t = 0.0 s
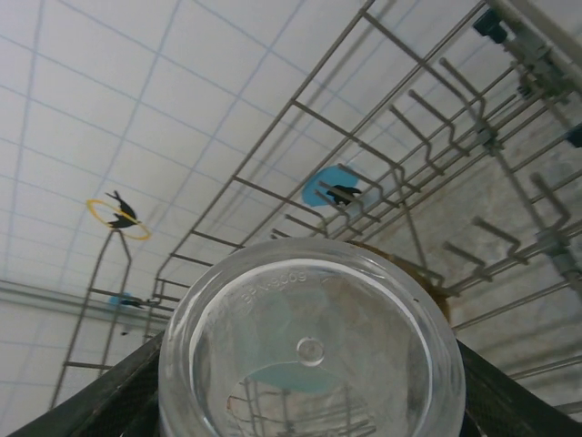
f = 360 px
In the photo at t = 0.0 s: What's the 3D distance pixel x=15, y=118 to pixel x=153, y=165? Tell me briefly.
From pixel x=15, y=118 to pixel x=153, y=165 it is 147 mm.
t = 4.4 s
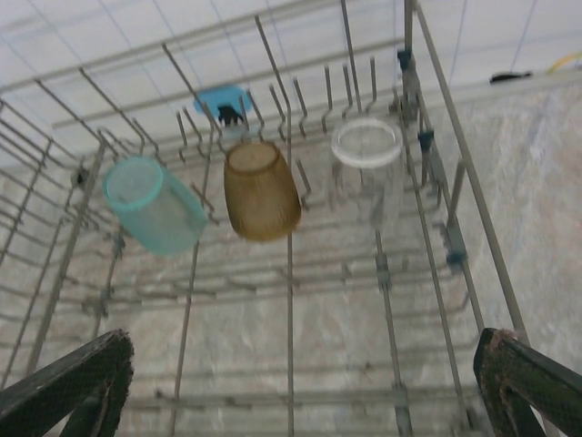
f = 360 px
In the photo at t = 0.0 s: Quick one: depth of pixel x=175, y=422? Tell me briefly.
The camera's distance to pixel x=175, y=422 comes out to 68 mm.
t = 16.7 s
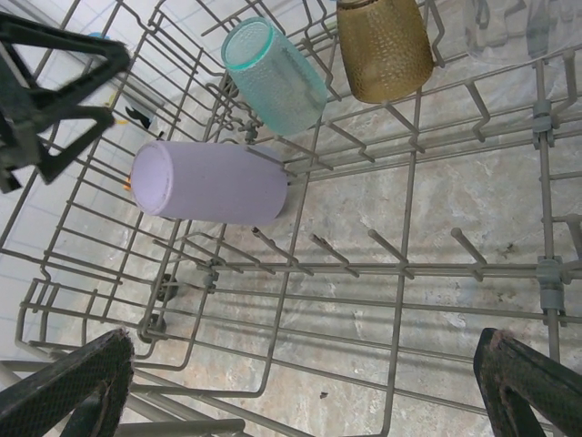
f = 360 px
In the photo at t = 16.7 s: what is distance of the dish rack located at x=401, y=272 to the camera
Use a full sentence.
From the lens, the dish rack located at x=401, y=272 is about 245 mm away.
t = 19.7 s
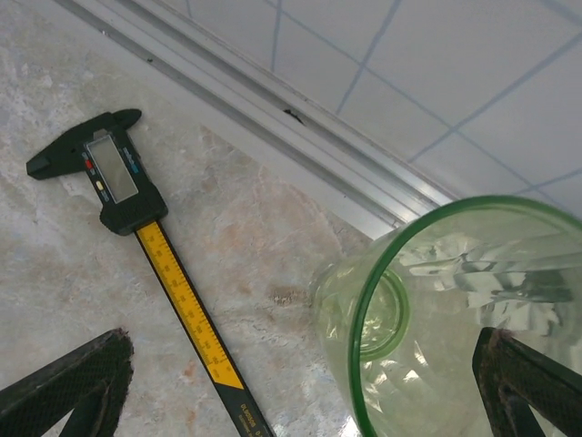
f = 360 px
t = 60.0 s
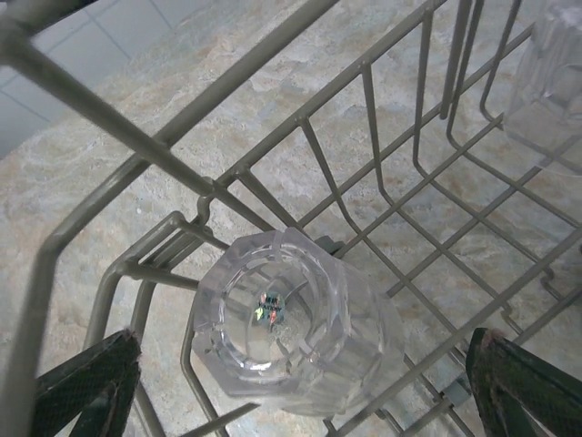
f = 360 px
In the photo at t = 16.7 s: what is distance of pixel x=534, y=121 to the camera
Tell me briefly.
Pixel x=534, y=121 has a depth from the camera of 233 mm.
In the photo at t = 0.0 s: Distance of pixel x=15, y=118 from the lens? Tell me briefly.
The z-distance from the camera to pixel x=15, y=118 is 382 mm.
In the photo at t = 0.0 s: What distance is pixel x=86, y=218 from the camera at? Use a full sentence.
From where the picture was taken, pixel x=86, y=218 is about 525 mm away.
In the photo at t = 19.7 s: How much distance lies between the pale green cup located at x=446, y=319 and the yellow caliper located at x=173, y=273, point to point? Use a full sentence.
The yellow caliper located at x=173, y=273 lies at a distance from the pale green cup located at x=446, y=319 of about 173 mm.
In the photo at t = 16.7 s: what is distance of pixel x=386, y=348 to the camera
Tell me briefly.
The camera depth at pixel x=386, y=348 is 272 mm.
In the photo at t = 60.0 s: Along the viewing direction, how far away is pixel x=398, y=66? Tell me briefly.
The camera sees pixel x=398, y=66 at a depth of 308 mm.
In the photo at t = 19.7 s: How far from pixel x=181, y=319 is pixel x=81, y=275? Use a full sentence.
A string stretched from pixel x=81, y=275 to pixel x=181, y=319 would measure 65 mm.
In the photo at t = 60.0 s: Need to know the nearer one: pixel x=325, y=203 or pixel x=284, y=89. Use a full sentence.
Between pixel x=325, y=203 and pixel x=284, y=89, the one closer to the camera is pixel x=325, y=203.
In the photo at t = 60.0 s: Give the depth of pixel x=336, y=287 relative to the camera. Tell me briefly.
Pixel x=336, y=287 has a depth from the camera of 129 mm.
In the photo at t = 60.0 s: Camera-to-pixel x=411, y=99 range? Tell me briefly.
Looking through the camera, pixel x=411, y=99 is about 295 mm away.
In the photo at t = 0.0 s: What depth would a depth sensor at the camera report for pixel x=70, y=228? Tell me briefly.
The camera's distance to pixel x=70, y=228 comes out to 545 mm.
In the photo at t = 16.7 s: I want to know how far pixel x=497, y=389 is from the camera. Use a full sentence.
From where the picture was taken, pixel x=497, y=389 is about 84 mm away.
